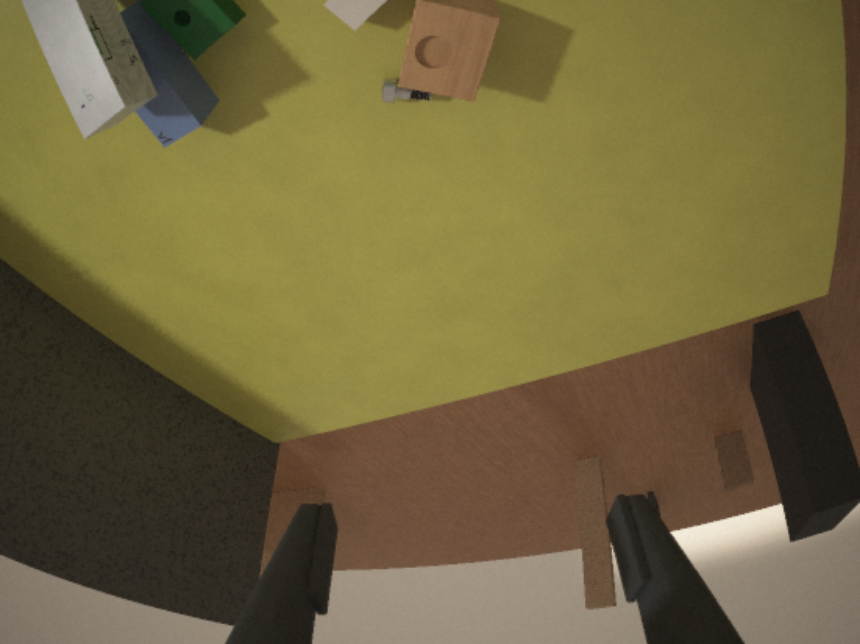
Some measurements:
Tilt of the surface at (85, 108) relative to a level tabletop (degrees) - 18 deg
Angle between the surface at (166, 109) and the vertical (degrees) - 90 deg
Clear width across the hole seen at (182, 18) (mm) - 13 millimeters
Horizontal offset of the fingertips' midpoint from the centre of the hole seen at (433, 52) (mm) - 16 millimeters
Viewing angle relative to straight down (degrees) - 52 deg
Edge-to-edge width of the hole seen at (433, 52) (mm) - 23 millimeters
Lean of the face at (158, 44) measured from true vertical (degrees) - 0 deg
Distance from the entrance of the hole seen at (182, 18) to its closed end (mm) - 12 millimeters
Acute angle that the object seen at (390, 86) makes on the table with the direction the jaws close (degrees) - 6 deg
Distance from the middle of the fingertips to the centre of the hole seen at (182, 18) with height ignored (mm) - 190 millimeters
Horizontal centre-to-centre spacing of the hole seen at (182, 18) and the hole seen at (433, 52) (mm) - 175 millimeters
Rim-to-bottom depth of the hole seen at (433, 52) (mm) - 5 millimeters
